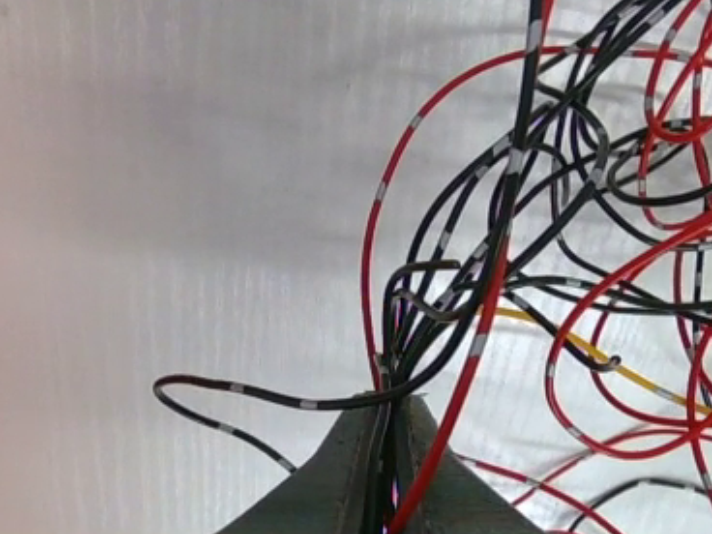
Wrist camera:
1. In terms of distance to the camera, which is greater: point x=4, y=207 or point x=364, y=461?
point x=4, y=207
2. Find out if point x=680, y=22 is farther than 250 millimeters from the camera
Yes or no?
no
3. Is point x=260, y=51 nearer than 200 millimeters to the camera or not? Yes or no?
yes
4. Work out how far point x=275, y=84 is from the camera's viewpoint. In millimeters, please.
172 millimeters
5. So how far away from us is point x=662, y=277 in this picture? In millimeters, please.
182 millimeters
